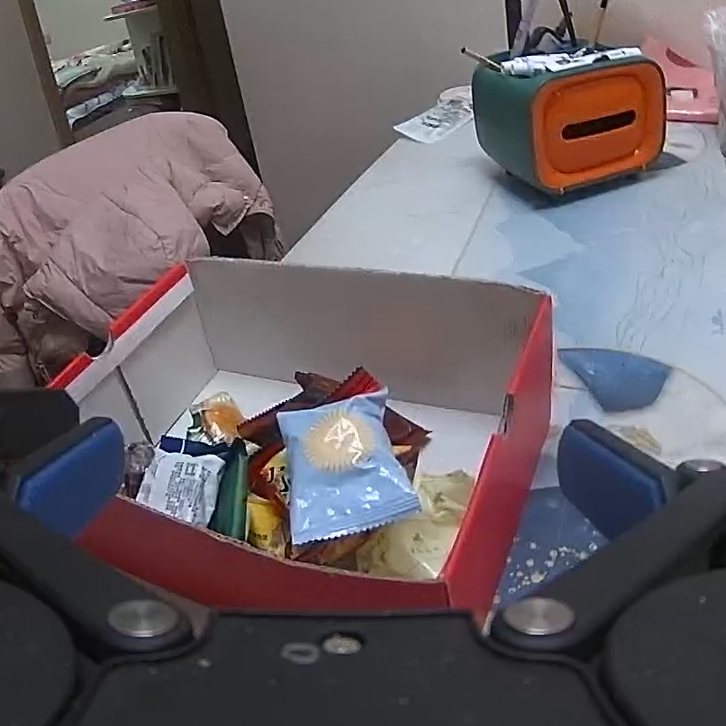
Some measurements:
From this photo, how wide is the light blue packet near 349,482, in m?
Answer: ~0.052 metres.
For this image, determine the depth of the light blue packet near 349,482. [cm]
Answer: ~30.6 centimetres.
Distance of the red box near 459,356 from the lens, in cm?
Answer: ~44.6 centimetres.
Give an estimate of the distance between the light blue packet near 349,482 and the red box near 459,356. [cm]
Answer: ~16.4 centimetres.
